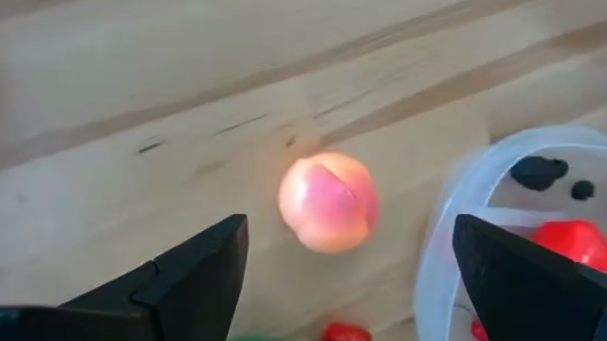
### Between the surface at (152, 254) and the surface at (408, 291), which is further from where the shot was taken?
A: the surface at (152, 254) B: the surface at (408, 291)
B

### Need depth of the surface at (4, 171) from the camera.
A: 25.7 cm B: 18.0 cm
B

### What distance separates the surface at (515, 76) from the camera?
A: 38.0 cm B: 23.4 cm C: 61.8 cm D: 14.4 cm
B

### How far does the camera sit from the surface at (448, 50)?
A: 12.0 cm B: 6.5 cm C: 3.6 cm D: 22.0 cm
D

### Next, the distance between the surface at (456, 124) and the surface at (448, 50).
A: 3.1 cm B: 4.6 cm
B

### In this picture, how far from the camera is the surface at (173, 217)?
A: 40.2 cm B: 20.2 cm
B

